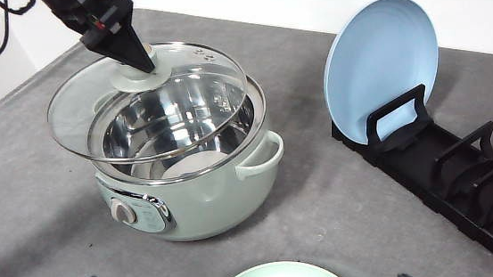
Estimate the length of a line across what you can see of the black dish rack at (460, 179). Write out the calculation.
Physical size ≈ 12.8 cm
Opposite edges: (426, 205), (488, 122)
Apparent size = √((488 − 426)² + (205 − 122)²) = 104 px
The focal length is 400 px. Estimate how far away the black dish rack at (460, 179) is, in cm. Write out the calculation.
Distance from the camera = focal length × physical size / apparent size = 400 × 12.8 / 104 = 49.2 cm
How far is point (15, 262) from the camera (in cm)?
58.7
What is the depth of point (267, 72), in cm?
79.7
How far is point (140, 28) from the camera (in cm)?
100.2
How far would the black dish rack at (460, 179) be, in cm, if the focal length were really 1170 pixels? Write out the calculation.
Distance from the camera = focal length × physical size / apparent size = 1170 × 12.8 / 104 = 144.0 cm
